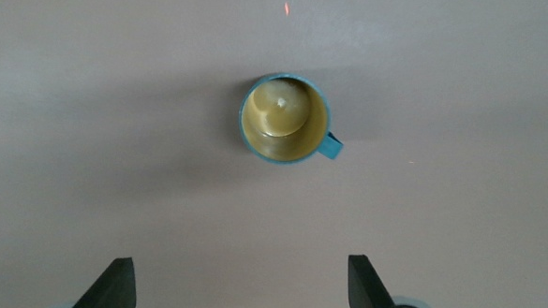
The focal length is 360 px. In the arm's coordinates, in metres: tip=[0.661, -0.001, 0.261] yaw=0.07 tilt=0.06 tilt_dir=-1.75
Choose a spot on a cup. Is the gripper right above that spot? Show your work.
Cup: at (285, 117)
Spot straight below the gripper: (255, 154)
Error right in the image ≈ 0.032 m
Error up in the image ≈ 0.030 m
Image right, in the arm's axes = (cos(yaw), sin(yaw)) = (cos(0.07), sin(0.07)) = (0.998, 0.070)
Image up, in the arm's axes = (-sin(yaw), cos(yaw)) = (-0.070, 0.998)
Move = error right * image right + error up * image up = 0.032 * (0.998, 0.070) + 0.030 * (-0.070, 0.998) = (0.030, 0.032) m
Goal = tip + move = (0.661, -0.001) + (0.030, 0.032) = (0.691, 0.031) m
Length of the move = sqrt(0.030^2 + 0.032^2) = 0.044 m
Lined up (within 0.02 m)? 0.044 >= 0.02, so no
